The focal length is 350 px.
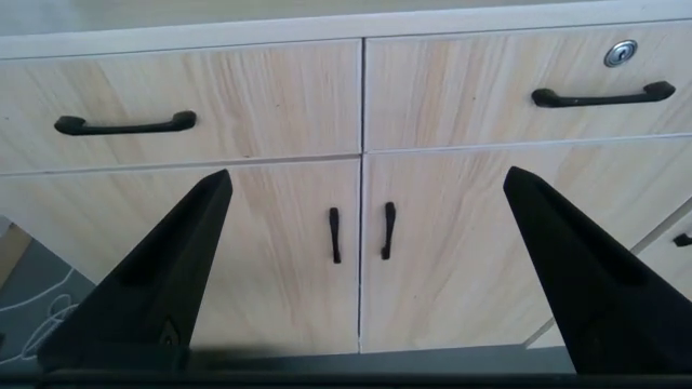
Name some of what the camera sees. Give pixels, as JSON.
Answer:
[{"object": "cabinet doors", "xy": [249, 259]}]

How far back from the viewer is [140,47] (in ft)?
1.028

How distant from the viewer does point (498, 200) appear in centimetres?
49.0

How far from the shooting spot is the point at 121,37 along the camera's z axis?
312 mm

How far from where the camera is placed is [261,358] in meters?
0.979

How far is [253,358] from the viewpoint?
3.214 feet

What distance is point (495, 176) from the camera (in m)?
0.454
